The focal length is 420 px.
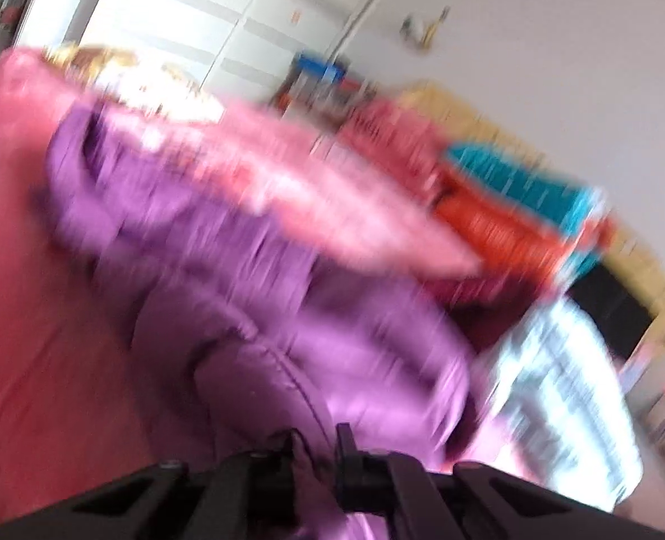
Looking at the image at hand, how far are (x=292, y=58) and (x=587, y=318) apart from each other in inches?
88.58

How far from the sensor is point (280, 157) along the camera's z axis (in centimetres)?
107.9

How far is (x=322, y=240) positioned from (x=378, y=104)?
1395 millimetres

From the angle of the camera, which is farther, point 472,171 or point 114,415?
point 472,171

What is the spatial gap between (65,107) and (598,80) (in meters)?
2.172

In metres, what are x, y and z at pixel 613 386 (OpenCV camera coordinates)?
(0.509, 0.187, 0.612)

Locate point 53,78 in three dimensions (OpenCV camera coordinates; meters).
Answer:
(-0.594, -0.448, 0.699)

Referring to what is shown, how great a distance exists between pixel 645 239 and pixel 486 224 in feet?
2.820

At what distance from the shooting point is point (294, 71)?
2524mm

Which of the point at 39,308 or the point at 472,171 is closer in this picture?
the point at 39,308

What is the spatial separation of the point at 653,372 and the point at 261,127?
1.851 m

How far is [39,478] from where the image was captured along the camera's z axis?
7.95 inches

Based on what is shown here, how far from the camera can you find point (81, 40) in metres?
1.605

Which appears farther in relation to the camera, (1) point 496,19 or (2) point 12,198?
(1) point 496,19

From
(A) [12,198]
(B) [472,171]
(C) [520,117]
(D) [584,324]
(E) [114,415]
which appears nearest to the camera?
(E) [114,415]

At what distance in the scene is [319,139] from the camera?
5.384ft

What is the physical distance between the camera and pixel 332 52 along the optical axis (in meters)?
2.595

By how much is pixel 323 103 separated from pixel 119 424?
92.72 inches

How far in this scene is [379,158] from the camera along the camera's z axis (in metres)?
1.785

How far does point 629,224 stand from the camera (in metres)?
1.570

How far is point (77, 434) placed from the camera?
0.234 m

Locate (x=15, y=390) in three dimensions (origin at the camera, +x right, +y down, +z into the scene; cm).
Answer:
(-23.7, 7.9, 23.8)

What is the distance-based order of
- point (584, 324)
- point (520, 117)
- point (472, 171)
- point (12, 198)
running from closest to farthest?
point (12, 198), point (584, 324), point (472, 171), point (520, 117)
